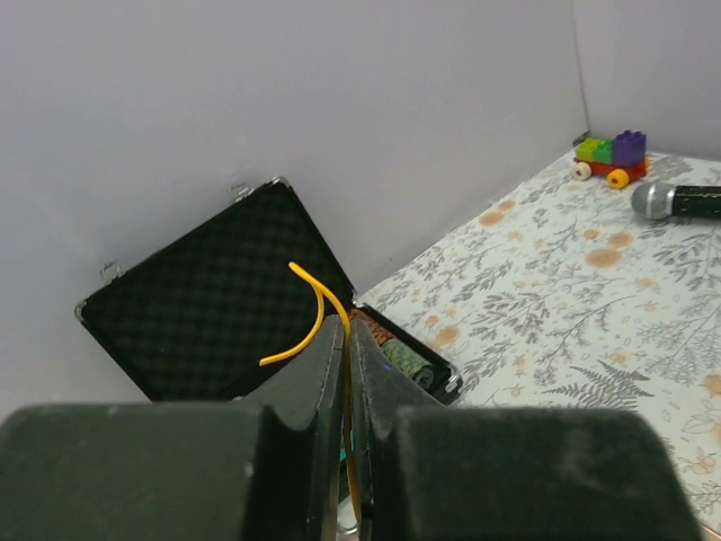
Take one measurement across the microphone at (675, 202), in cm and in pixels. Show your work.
True span ≈ 3.6 cm
Edge pixels: (675, 186), (675, 215)
Span in pixels = 215 - 186 = 29 px
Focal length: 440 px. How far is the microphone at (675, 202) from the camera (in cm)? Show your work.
Distance = focal length * true span / span in pixels = 440 * 3.6 / 29 = 54.6 cm
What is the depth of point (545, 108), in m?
0.767
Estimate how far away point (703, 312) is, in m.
0.451
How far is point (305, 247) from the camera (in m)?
0.609
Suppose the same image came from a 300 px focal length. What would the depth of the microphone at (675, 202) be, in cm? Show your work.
Distance = focal length * true span / span in pixels = 300 * 3.6 / 29 = 37.2 cm
